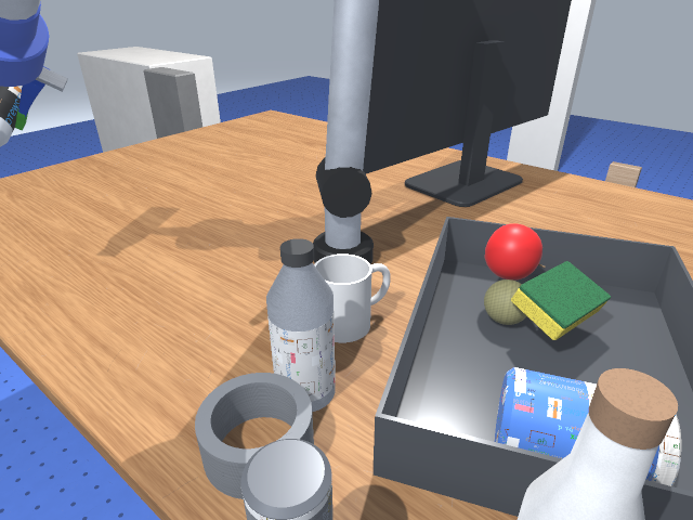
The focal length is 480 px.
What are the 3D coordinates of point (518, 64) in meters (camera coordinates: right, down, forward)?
(0.355, -0.404, 0.998)

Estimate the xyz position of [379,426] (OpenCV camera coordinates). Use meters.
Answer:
(0.027, 0.137, 0.398)

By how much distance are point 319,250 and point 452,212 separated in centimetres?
31.5

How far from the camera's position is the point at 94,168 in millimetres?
1129

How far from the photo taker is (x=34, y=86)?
0.51m

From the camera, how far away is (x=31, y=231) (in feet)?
2.79

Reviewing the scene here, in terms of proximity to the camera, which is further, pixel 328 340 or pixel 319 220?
pixel 319 220

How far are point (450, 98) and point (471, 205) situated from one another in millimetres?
204

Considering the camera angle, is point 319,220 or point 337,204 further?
point 319,220

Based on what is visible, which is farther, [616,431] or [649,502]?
[649,502]

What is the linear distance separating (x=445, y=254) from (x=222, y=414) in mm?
427

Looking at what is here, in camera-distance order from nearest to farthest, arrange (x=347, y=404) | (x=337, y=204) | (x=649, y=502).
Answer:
(x=649, y=502) < (x=347, y=404) < (x=337, y=204)

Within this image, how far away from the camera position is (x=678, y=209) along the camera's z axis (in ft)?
3.02

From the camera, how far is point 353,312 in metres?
0.57

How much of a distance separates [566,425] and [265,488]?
0.820 ft

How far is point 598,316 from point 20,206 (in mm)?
1029

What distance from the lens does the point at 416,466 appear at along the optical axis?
0.41m

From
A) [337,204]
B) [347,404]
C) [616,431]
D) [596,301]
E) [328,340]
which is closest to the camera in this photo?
[616,431]

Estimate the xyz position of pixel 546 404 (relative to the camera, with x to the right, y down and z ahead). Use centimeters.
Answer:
(16.4, 11.9, 39.7)

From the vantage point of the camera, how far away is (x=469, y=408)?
493 mm

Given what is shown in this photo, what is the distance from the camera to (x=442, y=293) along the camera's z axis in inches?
26.53

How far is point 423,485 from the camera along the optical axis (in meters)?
0.42

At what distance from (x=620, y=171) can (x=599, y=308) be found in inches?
78.66
